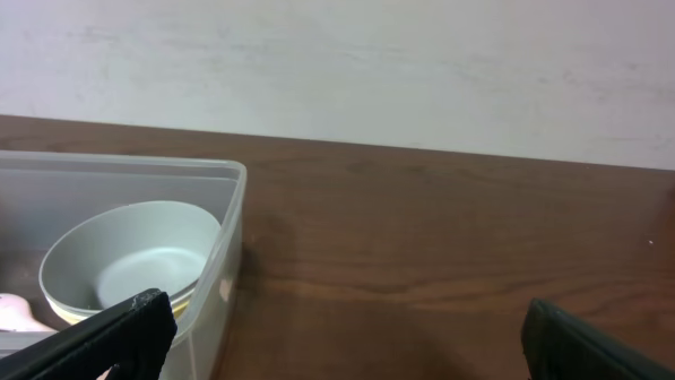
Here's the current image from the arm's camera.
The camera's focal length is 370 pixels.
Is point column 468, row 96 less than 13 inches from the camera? no
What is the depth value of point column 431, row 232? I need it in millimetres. 417
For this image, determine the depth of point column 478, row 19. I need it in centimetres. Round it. 51
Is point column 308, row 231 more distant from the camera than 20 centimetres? yes
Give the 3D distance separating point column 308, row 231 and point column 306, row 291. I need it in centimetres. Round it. 9
